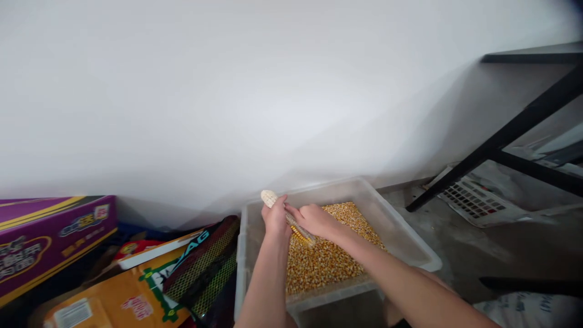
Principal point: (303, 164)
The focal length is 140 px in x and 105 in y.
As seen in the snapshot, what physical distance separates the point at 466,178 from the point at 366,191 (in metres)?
0.495

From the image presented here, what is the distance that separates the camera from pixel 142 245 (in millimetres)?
457

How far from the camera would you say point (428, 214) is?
74.2 centimetres

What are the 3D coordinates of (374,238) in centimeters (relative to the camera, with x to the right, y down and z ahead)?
(29.9, 41.6, 61.0)

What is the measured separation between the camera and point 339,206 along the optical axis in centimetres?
74.9

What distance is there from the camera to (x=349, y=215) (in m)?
0.702

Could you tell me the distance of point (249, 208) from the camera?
52.4 centimetres

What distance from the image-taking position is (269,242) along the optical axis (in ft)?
0.882

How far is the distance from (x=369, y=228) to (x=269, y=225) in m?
0.550

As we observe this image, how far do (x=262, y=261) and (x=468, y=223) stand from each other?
0.991 metres

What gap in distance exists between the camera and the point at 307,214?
12.55 inches

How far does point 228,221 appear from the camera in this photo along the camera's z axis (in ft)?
1.798

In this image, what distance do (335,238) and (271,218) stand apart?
13.6 cm

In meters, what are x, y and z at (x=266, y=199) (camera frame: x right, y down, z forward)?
(-0.091, 0.114, 0.351)

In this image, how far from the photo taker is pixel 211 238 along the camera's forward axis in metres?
0.478

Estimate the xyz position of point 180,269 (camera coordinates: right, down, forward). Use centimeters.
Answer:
(-34.0, 38.5, 39.5)

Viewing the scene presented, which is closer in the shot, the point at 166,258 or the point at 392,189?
the point at 166,258

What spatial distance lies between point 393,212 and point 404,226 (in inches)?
2.00

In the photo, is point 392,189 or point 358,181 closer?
point 358,181

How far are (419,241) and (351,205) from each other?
0.371 meters
